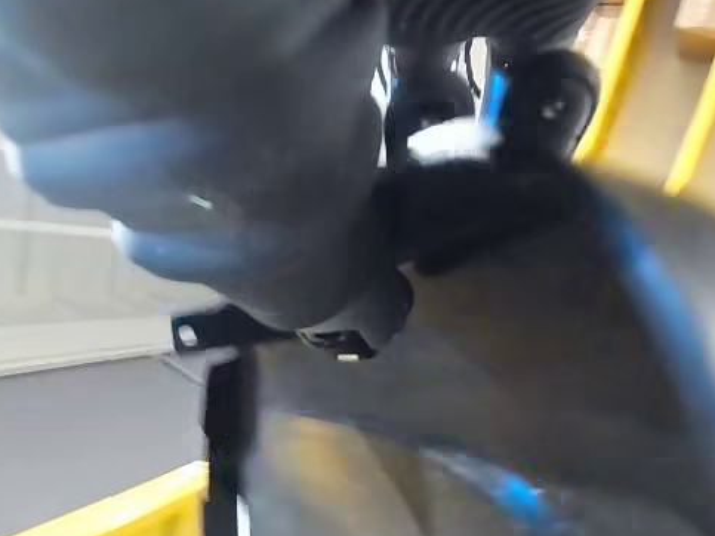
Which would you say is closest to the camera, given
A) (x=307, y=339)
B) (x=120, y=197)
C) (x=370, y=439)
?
(x=120, y=197)

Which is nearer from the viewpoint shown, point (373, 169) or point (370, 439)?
point (373, 169)

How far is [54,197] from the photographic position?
7.0 centimetres

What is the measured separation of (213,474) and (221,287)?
0.501 ft

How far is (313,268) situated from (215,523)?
166 millimetres

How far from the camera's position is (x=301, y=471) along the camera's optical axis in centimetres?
21.0

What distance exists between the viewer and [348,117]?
0.06 meters

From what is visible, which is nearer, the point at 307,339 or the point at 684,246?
the point at 684,246

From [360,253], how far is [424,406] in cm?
10.5

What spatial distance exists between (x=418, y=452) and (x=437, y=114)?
0.426ft

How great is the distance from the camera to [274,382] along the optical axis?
0.18 meters

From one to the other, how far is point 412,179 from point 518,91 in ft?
0.11

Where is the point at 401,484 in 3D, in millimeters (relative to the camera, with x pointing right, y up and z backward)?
(20, -94, -193)

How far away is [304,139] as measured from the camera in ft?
0.20

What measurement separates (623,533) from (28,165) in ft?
0.51

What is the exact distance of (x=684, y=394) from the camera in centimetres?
8.3

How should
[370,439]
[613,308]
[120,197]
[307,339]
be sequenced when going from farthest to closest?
[370,439] → [307,339] → [613,308] → [120,197]

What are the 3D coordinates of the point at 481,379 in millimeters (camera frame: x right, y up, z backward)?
(43, -38, -152)

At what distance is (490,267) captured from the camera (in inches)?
4.40

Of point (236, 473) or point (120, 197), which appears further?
point (236, 473)

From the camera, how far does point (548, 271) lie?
0.10 meters

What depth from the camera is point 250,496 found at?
19.5cm

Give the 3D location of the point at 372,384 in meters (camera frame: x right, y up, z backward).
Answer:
(0.006, -0.047, -0.182)
